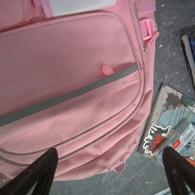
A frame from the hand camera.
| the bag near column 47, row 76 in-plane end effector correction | 7.6 cm left, then 4.4 cm up |
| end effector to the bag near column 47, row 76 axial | 7.0 cm |
